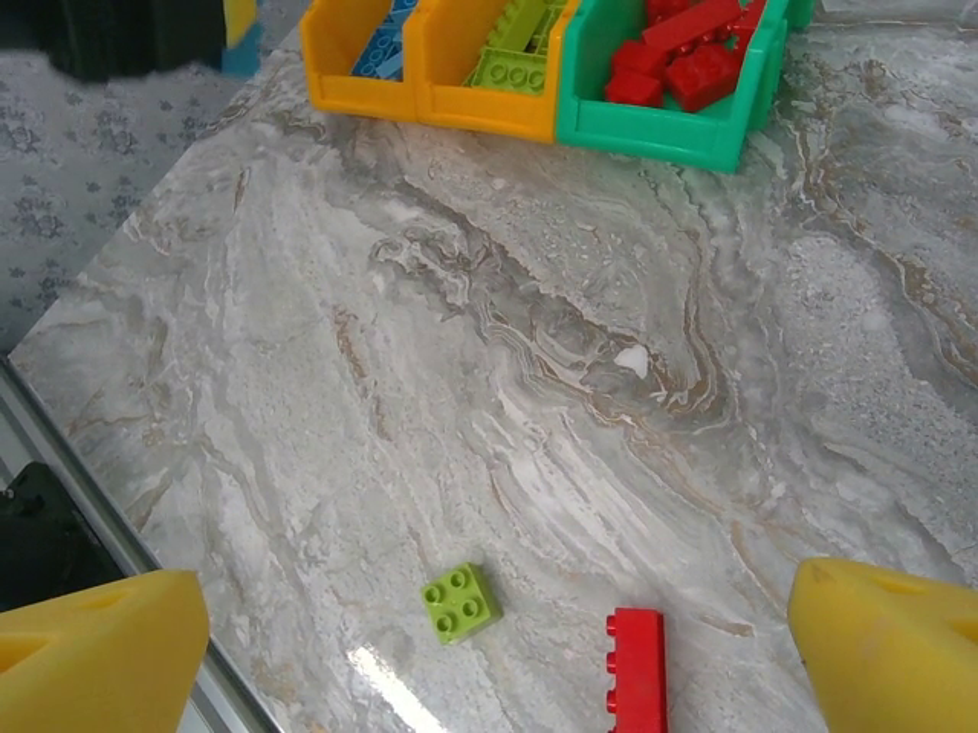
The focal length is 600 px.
open gripper how much for the small lime green brick at (460, 602) (meters)? Number only. Answer: 0.036
Tell me how far into the scene the small lime green brick at (460, 602) sits, measured from the camera. Use meters. Number only. Answer: 0.313
From the camera, how far is the long red brick at (636, 668) (meters)? Number only. Answer: 0.262
Depth estimate for the grey marbled table at (612, 306), please. Use meters. Number only. Answer: 0.373
Length of the straight line joining the long red brick at (636, 668) and the grey marbled table at (612, 306) (meters)? Number only. Answer: 0.204
